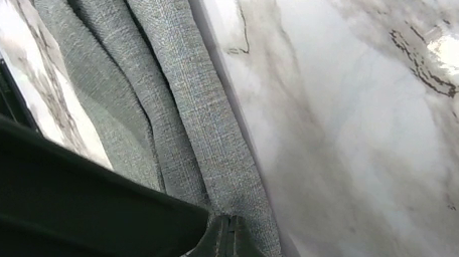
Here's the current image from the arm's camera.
Give the lateral move that would center the gripper on the napkin near (x=125, y=61). Report lengths in mm. A rough figure will do. Spell it out.
Forty-three millimetres left
Distance of the napkin near (x=125, y=61) from the lens? Report lengths in mm. A rough figure will do. Spell it out.
One hundred sixty millimetres
